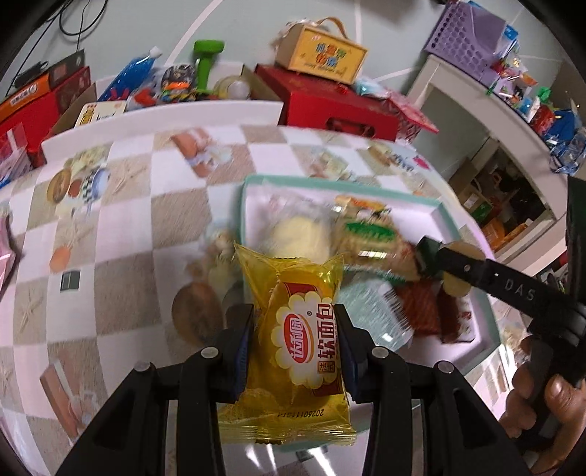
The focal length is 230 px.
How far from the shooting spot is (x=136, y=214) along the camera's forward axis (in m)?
0.183

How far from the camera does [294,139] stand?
1.037ft

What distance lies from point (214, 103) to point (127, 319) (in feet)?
0.972

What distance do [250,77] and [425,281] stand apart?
0.532m

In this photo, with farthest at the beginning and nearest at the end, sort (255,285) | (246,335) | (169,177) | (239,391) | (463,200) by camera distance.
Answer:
(463,200) → (169,177) → (255,285) → (246,335) → (239,391)

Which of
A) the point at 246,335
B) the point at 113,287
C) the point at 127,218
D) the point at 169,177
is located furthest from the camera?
the point at 169,177

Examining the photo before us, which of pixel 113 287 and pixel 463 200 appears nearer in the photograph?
pixel 113 287

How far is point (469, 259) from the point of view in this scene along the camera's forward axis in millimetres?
132

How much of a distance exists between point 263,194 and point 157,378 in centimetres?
19.3

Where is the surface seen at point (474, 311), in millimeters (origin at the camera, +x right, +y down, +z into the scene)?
(248, 94, 225)

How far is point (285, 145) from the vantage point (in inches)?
11.84

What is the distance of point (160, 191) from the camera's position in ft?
0.672

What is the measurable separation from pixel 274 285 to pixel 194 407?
66mm

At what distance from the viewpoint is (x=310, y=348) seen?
0.083m

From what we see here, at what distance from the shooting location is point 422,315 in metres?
0.187

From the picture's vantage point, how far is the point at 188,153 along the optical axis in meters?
0.239

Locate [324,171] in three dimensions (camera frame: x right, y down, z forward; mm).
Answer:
(43, -89, 297)

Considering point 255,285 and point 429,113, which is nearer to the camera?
point 255,285

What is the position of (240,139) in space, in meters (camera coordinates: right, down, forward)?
(-0.069, -0.132, 0.278)

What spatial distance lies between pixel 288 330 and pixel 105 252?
0.181 m

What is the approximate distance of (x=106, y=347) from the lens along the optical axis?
0.112 m

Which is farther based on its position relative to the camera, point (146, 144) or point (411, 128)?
point (411, 128)

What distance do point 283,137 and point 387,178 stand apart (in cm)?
17.6
